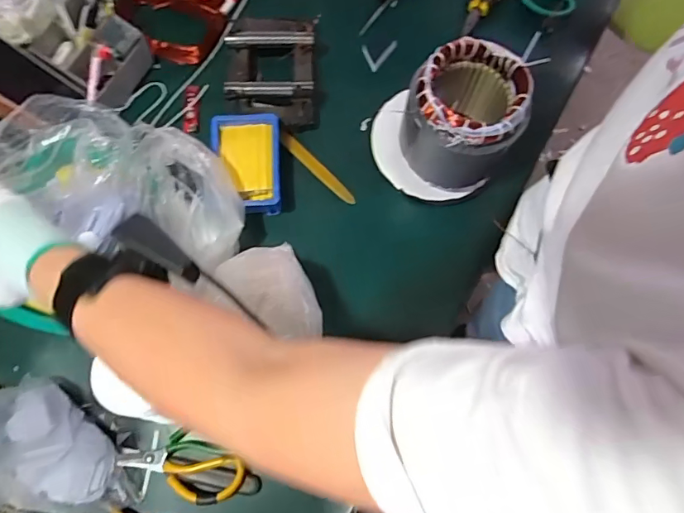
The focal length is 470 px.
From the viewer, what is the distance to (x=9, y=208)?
375 mm

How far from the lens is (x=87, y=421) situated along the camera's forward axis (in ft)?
2.02

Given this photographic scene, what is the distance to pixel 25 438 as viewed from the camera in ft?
1.88

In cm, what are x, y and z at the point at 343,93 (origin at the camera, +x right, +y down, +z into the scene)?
(0.3, -27.4, 78.7)

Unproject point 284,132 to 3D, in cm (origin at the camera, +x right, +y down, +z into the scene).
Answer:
(-9.2, -19.7, 74.5)

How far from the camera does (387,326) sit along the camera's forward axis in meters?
0.67

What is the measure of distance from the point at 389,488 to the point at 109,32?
78.5cm

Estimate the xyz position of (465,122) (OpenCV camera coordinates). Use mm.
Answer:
(149, -161, 564)

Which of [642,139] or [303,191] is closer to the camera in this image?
[642,139]

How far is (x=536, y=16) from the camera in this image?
0.83 meters

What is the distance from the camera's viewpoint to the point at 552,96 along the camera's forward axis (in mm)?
792

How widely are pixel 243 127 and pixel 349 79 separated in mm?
211

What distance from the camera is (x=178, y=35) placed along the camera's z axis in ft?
2.81

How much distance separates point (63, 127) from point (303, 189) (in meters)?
0.34

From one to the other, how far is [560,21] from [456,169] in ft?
1.27

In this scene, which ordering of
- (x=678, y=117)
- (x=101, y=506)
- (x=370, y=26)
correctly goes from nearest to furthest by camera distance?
(x=678, y=117) → (x=101, y=506) → (x=370, y=26)

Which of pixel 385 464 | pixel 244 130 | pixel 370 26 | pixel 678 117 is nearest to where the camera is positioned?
pixel 385 464

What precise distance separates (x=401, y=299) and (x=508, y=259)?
181 mm

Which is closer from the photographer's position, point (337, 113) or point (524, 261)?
point (524, 261)

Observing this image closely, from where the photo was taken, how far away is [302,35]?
2.527 feet

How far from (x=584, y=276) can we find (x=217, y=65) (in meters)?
0.71

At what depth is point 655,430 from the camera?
13.8 centimetres

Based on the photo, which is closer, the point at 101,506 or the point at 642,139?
the point at 642,139
